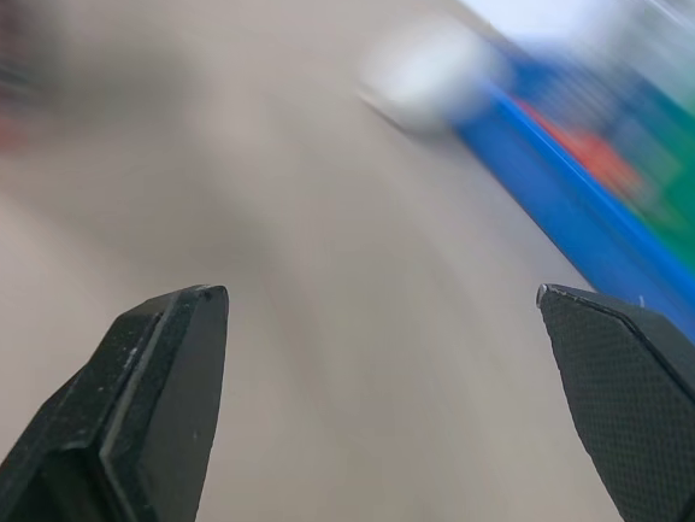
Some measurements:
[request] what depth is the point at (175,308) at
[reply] Estimated at 7.6 cm.
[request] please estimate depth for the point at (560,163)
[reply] About 37.4 cm.
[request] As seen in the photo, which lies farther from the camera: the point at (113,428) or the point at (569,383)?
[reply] The point at (569,383) is further away.
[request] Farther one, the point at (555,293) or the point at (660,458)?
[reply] That would be the point at (555,293).
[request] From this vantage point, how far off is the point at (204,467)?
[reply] I'd say 7.7 cm.
